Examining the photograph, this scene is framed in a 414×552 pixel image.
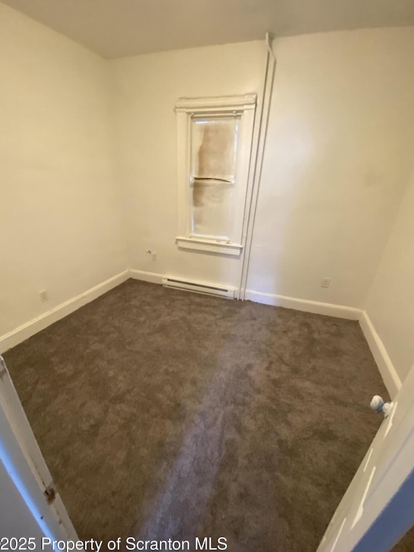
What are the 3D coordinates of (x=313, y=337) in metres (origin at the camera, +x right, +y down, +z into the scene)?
(0.99, 0.57, 2.20)

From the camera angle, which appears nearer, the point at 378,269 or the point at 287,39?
the point at 287,39

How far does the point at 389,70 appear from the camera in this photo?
1786 millimetres

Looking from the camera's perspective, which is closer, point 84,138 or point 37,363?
point 37,363

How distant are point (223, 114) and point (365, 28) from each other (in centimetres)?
113

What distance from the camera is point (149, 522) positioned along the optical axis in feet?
3.25

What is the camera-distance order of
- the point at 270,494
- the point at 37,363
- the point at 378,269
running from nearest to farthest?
the point at 270,494, the point at 37,363, the point at 378,269

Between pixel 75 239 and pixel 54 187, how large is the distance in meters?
0.50

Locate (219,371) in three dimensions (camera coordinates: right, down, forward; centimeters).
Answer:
(9, 73, 177)

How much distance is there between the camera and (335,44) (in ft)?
5.96

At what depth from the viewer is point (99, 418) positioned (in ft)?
4.58

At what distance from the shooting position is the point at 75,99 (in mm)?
2120

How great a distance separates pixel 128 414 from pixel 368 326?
7.16ft

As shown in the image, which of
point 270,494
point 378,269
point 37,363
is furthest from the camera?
point 378,269

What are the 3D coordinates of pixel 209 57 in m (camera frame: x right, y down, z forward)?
(0.02, -1.90, 2.09)

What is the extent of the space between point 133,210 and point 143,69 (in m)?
1.35

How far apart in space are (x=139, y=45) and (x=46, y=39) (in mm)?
721

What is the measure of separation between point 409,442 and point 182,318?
2073 millimetres

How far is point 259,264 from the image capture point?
261cm

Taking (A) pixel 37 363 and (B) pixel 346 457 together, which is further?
(A) pixel 37 363

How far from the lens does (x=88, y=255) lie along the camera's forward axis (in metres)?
2.53

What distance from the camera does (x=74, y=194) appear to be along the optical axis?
2.26m

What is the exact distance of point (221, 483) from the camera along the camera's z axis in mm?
1126
